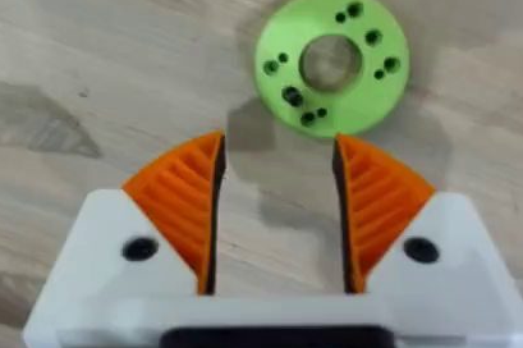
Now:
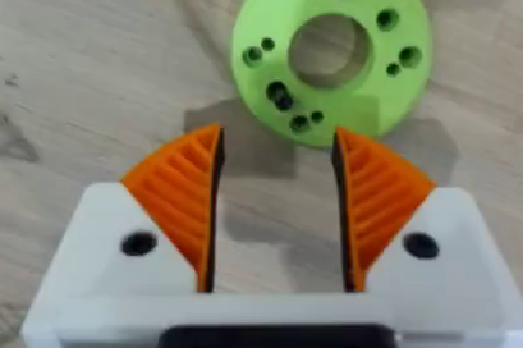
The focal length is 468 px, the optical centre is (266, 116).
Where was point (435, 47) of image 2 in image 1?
[411, 58]
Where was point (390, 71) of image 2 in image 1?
[377, 76]
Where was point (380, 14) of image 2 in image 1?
[367, 34]
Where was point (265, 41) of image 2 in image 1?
[281, 56]
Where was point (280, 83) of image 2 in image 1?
[293, 88]
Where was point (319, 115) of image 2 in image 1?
[323, 112]
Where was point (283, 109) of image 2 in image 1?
[295, 107]
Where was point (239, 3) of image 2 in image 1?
[261, 28]
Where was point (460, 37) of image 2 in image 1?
[432, 51]
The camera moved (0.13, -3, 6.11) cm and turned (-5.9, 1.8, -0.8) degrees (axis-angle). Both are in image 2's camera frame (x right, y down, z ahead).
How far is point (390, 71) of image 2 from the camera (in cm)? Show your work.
Match in image 1: (377, 76)
Lens distortion: small
Without the rotation = (377, 76) rotated by (5.9, -1.8, 0.8) degrees = (364, 29)
Parallax in y = 29 - 71 = -42 px
Pixels from centre = 29 - 116 = -87 px
Depth = (focal length * move down - pixels from centre * move ahead) / parallax = (468 * (-3) - (-87) * 6.11) / (-42) = (-1404 - (-531.57)) / (-42) = -872.43 / (-42) = 20.8 cm
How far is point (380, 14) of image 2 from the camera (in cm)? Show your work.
Match in image 1: (367, 34)
Lens distortion: small
Without the rotation = (367, 34) rotated by (5.9, -1.8, 0.8) degrees = (355, -15)
Parallax in y = -15 - 14 = -29 px
Pixels from centre = -15 - 116 = -131 px
Depth = (focal length * move down - pixels from centre * move ahead) / parallax = (468 * (-3) - (-131) * 6.11) / (-29) = (-1404 - (-800.41)) / (-29) = -603.59 / (-29) = 20.8 cm
